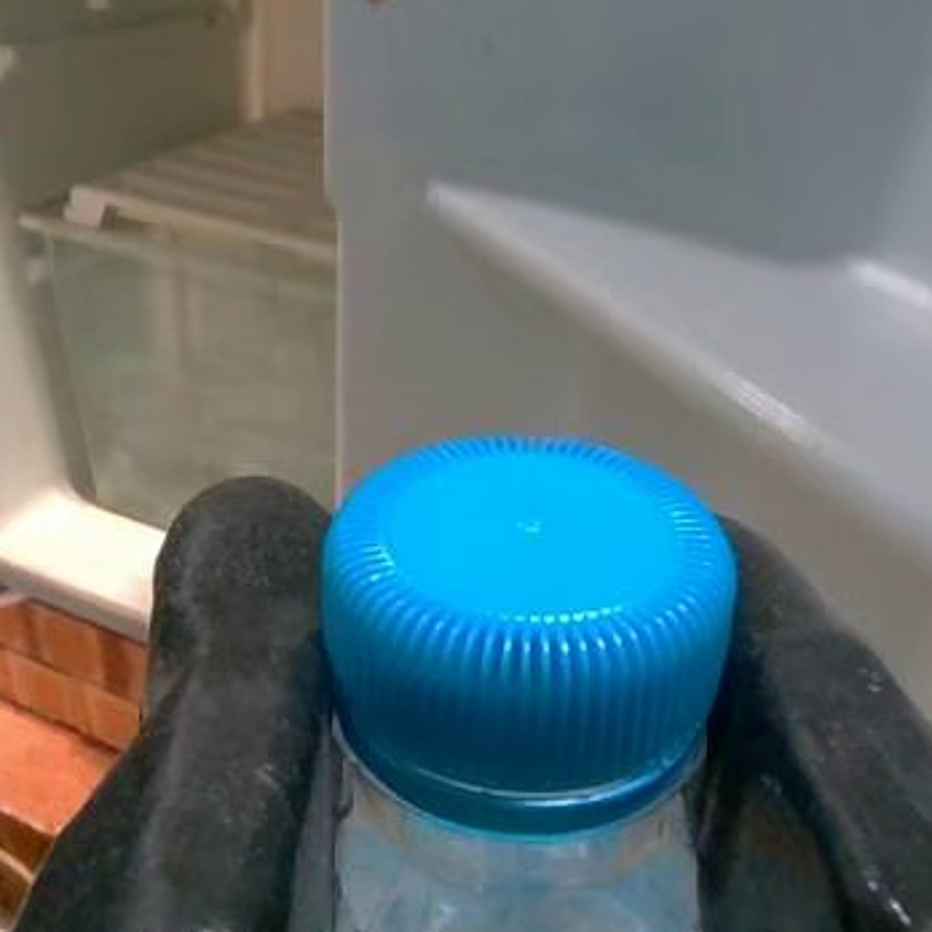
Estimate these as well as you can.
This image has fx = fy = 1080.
Quick check: width of the blue cap at (526, 587)?
=> 2.7 cm.
Along the viewing direction, how far away is the blue cap at (526, 587)?
=> 6.9 cm.
